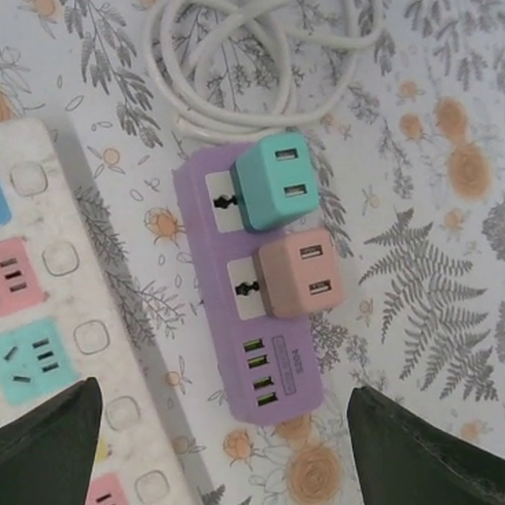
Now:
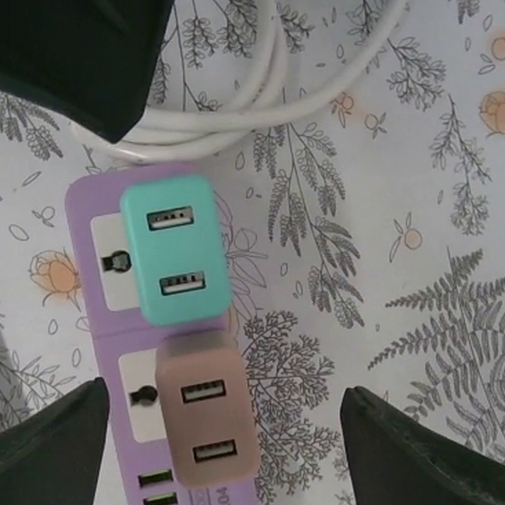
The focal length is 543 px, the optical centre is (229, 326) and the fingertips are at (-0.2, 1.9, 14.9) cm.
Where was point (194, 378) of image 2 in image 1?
[306, 243]
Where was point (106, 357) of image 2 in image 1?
[218, 264]
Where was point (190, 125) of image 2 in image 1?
[256, 121]
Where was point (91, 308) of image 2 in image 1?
[205, 235]
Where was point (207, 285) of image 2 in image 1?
[307, 192]
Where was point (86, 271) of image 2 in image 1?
[202, 211]
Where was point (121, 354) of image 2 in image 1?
[229, 260]
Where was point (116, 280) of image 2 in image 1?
[223, 213]
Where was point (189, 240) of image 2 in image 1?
[296, 166]
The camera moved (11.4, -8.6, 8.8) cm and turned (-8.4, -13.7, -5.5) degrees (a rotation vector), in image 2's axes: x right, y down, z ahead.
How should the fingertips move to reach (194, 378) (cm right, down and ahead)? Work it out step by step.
Same point in image 1: (306, 243)
Lens distortion: small
Corrected for the turn = (306, 243) rotated by (8.4, 13.7, 5.5) degrees = (464, 165)
Parallax in x = 464 - 194 = 270 px
Pixels from centre = 464 - 229 = 235 px
Depth = (focal length × move right - pixels from centre × move ahead) / parallax = (543 × 11.4 - 235 × 8.8) / 270 = (6190.2 - 2068) / 270 = 4122.2 / 270 = 15.3 cm
Right of the camera = (x - centre x) × depth / focal length = (194 - 229) × 15.3 / 543 = -1.0 cm
Down from the camera = (y - centre y) × depth / focal length = (378 - 326) × 15.3 / 543 = 1.5 cm
Offset = (right, down, depth) - fingertips = (-1.0, 1.5, 15.3) - (-0.2, 1.9, 14.9) = (-0.8, -0.4, 0.4) cm
Between the fingers? maybe
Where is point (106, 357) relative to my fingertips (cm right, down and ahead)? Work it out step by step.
Same point in image 1: (218, 264)
Lens distortion: small
Corrected for the turn = (218, 264) rotated by (8.4, 13.7, 5.5) degrees = (362, 184)
Parallax in x = 362 - 106 = 256 px
Pixels from centre = 362 - 229 = 133 px
Depth = (focal length × move right - pixels from centre × move ahead) / parallax = (543 × 11.4 - 133 × 8.8) / 256 = (6190.2 - 1170.4) / 256 = 5019.8 / 256 = 19.6 cm
Right of the camera = (x - centre x) × depth / focal length = (106 - 229) × 19.6 / 543 = -4.4 cm
Down from the camera = (y - centre y) × depth / focal length = (357 - 326) × 19.6 / 543 = 1.1 cm
Offset = (right, down, depth) - fingertips = (-4.4, 1.1, 19.6) - (-0.2, 1.9, 14.9) = (-4.2, -0.8, 4.7) cm
Between the fingers? no
